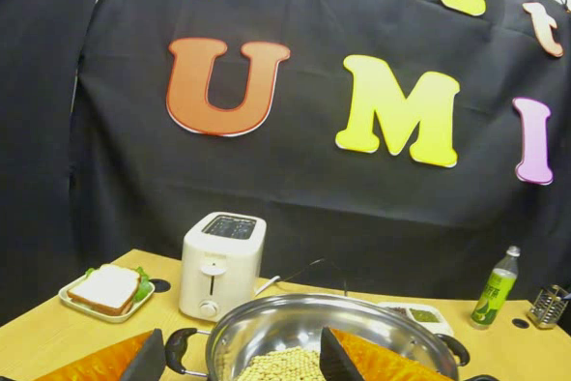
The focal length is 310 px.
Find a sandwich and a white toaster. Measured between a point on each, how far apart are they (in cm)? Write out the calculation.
Sandwich: pixel (105, 292), depth ≈ 45.1 cm
White toaster: pixel (221, 249), depth ≈ 45.7 cm
Gap across the image ≈ 21.6 cm
Depth gap = 45.7 - 45.1 = 0.6 cm
Distance = √(gap across the image² + depth gap²) = √(21.6² + 0.6²) = 21.6 cm
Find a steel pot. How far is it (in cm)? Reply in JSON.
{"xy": [273, 324], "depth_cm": 34.8}
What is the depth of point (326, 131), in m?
0.745
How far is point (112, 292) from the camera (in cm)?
45.6
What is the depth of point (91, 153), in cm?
76.8
